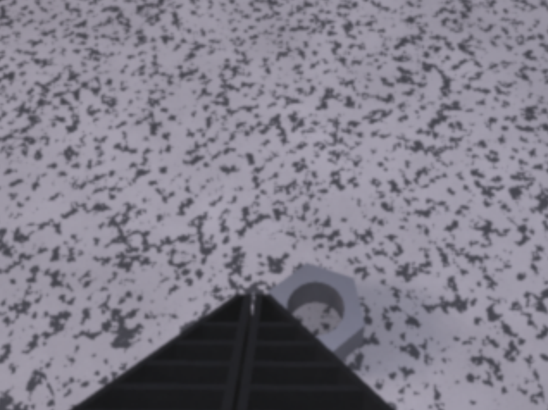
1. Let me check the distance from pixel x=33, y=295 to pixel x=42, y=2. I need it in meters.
0.186 meters
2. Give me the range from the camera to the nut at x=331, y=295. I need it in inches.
9.9 inches
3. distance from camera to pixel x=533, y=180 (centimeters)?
28.8 centimeters
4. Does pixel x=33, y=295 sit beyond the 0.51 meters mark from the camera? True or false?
false
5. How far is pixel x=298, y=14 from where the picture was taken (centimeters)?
35.7 centimeters
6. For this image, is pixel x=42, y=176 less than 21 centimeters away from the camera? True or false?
false
